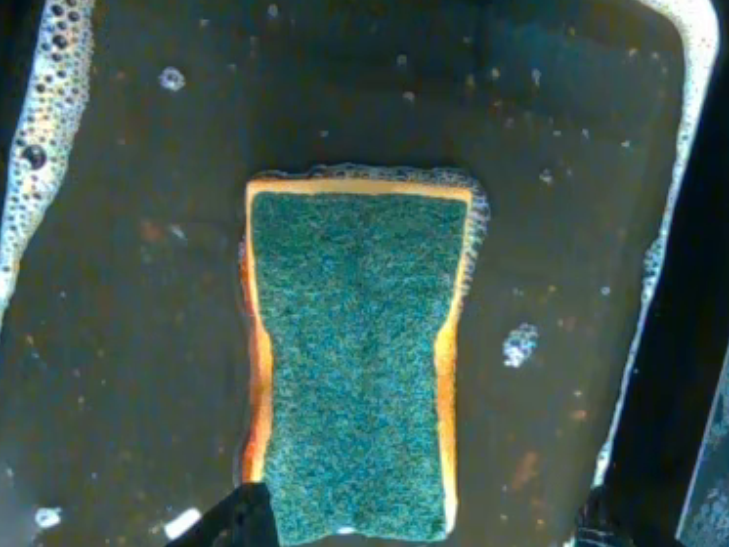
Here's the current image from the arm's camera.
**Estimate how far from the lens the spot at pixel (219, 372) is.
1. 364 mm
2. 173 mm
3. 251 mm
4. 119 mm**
2.

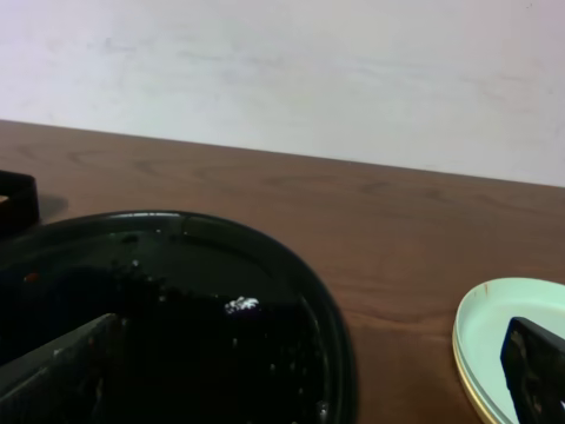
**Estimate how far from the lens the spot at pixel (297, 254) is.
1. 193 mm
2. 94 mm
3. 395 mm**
3.

